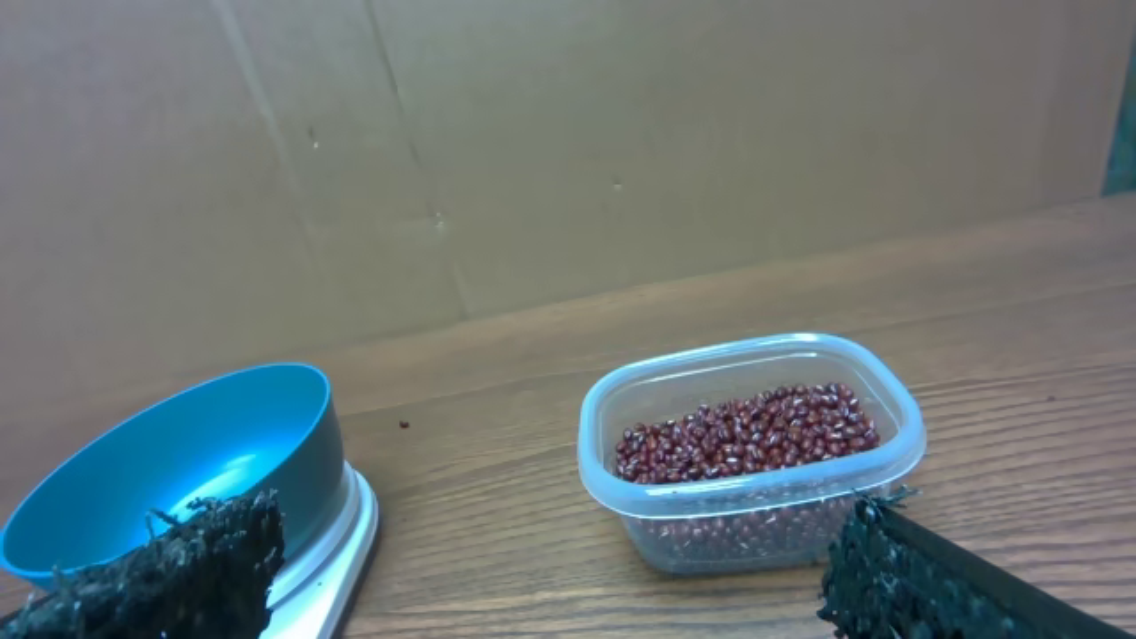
what is distance of the bowl at x=767, y=515 to the camera
Answer in centimeters.
25.0
What's the minimum gripper opening that fits around the bowl at x=767, y=515? Answer in centimeters.
15.0
